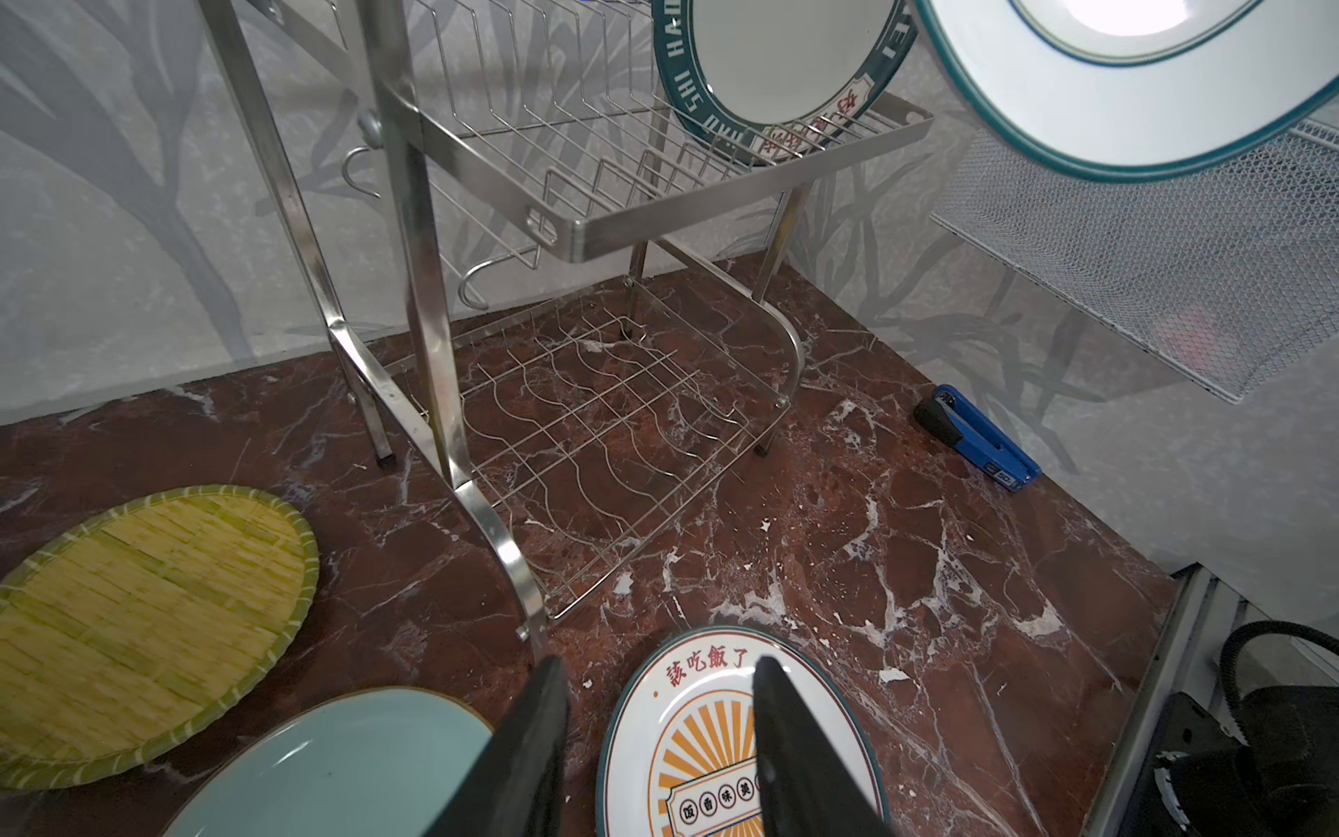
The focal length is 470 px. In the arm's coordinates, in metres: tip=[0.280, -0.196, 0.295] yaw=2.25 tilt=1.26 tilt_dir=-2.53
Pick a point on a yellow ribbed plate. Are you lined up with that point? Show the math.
Yellow ribbed plate: at (150, 614)
Spot straight below the gripper: below the picture
Error right in the picture: about -0.295 m
Error up in the picture: about 0.109 m
Picture right, in the arm's axes = (cos(yaw), sin(yaw)) = (cos(2.25), sin(2.25)) = (-0.628, 0.778)
Picture up, in the arm's axes = (-sin(yaw), cos(yaw)) = (-0.778, -0.628)
Move = error right * picture right + error up * picture up = -0.295 * (-0.628, 0.778) + 0.109 * (-0.778, -0.628) = (0.100, -0.298) m
New position = tip + move = (0.280, -0.196) + (0.100, -0.298) = (0.380, -0.494) m
Distance to move = sqrt(0.100^2 + (-0.298)^2) = 0.314 m
Lined up (within 0.02 m)? 0.314 >= 0.02, so no
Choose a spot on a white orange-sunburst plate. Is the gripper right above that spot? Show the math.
White orange-sunburst plate: at (676, 786)
Spot straight below the gripper: below the picture
Error right in the picture: about 0.068 m
Error up in the picture: about 0.030 m
Picture right, in the arm's axes = (cos(yaw), sin(yaw)) = (cos(2.25), sin(2.25)) = (-0.628, 0.778)
Picture up, in the arm's axes = (-sin(yaw), cos(yaw)) = (-0.778, -0.628)
Move = error right * picture right + error up * picture up = 0.068 * (-0.628, 0.778) + 0.030 * (-0.778, -0.628) = (-0.066, 0.034) m
New position = tip + move = (0.280, -0.196) + (-0.066, 0.034) = (0.214, -0.162) m
Distance to move = sqrt((-0.066)^2 + 0.034^2) = 0.074 m
Lined up (within 0.02 m)? 0.074 >= 0.02, so no
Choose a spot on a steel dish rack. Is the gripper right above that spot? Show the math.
Steel dish rack: at (579, 413)
Spot straight below the gripper: below the picture
Error right in the picture: about -0.036 m
Error up in the picture: about 0.340 m
Picture right, in the arm's axes = (cos(yaw), sin(yaw)) = (cos(2.25), sin(2.25)) = (-0.628, 0.778)
Picture up, in the arm's axes = (-sin(yaw), cos(yaw)) = (-0.778, -0.628)
Move = error right * picture right + error up * picture up = -0.036 * (-0.628, 0.778) + 0.340 * (-0.778, -0.628) = (-0.242, -0.242) m
New position = tip + move = (0.280, -0.196) + (-0.242, -0.242) = (0.038, -0.438) m
Distance to move = sqrt((-0.242)^2 + (-0.242)^2) = 0.342 m
Lined up (within 0.02 m)? 0.342 >= 0.02, so no
